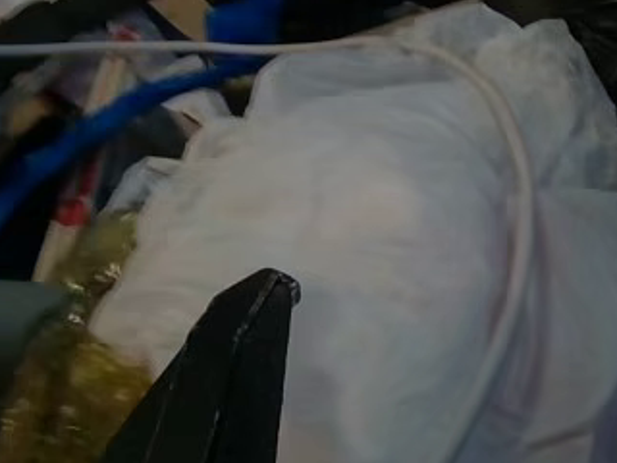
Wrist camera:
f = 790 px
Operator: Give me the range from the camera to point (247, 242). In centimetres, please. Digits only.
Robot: 15.9
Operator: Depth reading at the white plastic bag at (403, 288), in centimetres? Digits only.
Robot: 14.4
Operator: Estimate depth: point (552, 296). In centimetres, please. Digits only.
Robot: 16.1
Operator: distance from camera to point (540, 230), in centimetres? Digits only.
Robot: 17.4
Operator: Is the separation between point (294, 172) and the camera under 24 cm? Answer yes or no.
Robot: yes
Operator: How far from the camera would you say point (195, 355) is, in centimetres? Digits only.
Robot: 8.7
